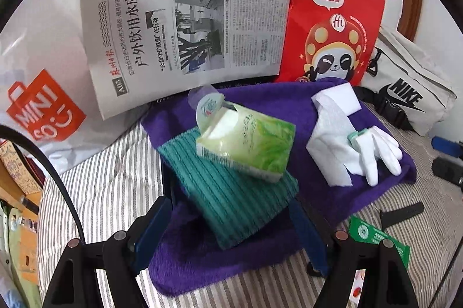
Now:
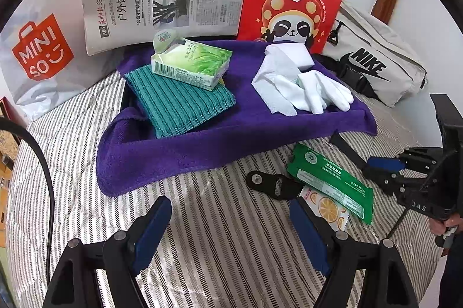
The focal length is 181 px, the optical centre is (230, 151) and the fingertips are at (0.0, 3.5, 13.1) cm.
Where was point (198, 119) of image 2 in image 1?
[262, 219]
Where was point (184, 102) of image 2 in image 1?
[245, 200]
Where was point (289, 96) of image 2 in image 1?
[345, 160]
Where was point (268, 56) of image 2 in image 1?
[323, 113]
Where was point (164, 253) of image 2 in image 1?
out of view
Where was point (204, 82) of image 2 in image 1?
[271, 179]
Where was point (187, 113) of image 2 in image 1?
[250, 212]
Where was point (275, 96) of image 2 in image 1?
[331, 165]
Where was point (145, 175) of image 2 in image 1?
[208, 280]
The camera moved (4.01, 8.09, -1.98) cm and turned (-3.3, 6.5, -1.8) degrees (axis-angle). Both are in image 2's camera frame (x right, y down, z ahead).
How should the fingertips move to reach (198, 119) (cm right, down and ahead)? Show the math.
Same point in image 1: (262, 219)
Lens distortion: small
Corrected for the turn = (262, 219) rotated by (3.3, -6.5, 1.8) degrees = (239, 207)
Shift in y = 207 − 119 = 88 px
Pixels from centre = 207 − 151 = 56 px
Depth = (focal length × move down − pixels from centre × move ahead) ÷ shift = (181 × 8.09 − 56 × (-1.98)) ÷ 88 = (1464.29 − (-110.88)) ÷ 88 = 1575.17 ÷ 88 = 17.9 cm
Right of the camera ≈ -3.3 cm
Down from the camera ≈ -3.2 cm
From the fingertips = (right, down, depth) − fingertips = (-3.3, -3.2, 17.9) − (0.0, 3.5, 13.1) = (-3.3, -6.7, 4.8) cm
Between the fingers? no
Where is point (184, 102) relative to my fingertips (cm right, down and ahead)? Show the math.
Same point in image 1: (245, 200)
Lens distortion: small
Corrected for the turn = (245, 200) rotated by (3.3, -6.5, 1.8) degrees = (223, 189)
Shift in y = 189 − 102 = 87 px
Pixels from centre = 189 − 151 = 38 px
Depth = (focal length × move down − pixels from centre × move ahead) ÷ shift = (181 × 8.09 − 38 × (-1.98)) ÷ 87 = (1464.29 − (-75.24)) ÷ 87 = 1539.53 ÷ 87 = 17.7 cm
Right of the camera ≈ -4.8 cm
Down from the camera ≈ -5.0 cm
From the fingertips = (right, down, depth) − fingertips = (-4.8, -5.0, 17.7) − (0.0, 3.5, 13.1) = (-4.8, -8.5, 4.6) cm
Between the fingers? no
